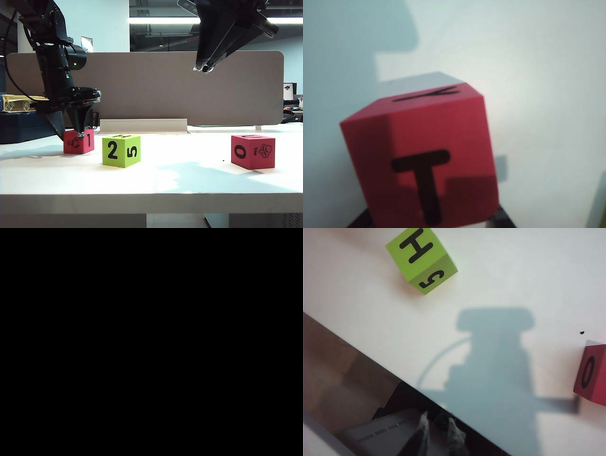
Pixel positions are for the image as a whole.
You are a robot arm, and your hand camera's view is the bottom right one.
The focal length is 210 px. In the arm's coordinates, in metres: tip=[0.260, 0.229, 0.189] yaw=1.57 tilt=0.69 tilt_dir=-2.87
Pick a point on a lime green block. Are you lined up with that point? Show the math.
Lime green block: at (421, 258)
Going straight down, the gripper lands at: (480, 389)
Error right in the picture ≈ -0.055 m
Error up in the picture ≈ 0.134 m
Picture right, in the arm's axes = (cos(yaw), sin(yaw)) = (cos(1.57), sin(1.57)) = (0.001, 1.000)
Picture up, in the arm's axes = (-sin(yaw), cos(yaw)) = (-1.000, 0.001)
Move = error right · picture right + error up · picture up = -0.055 · (0.001, 1.000) + 0.134 · (-1.000, 0.001) = (-0.134, -0.055) m
New position = tip + move = (0.260, 0.229) + (-0.134, -0.055) = (0.126, 0.174) m
Length of the move = √((-0.134)² + (-0.055)²) = 0.145 m
Lined up (within 0.02 m)? 0.145 ≥ 0.02, so no
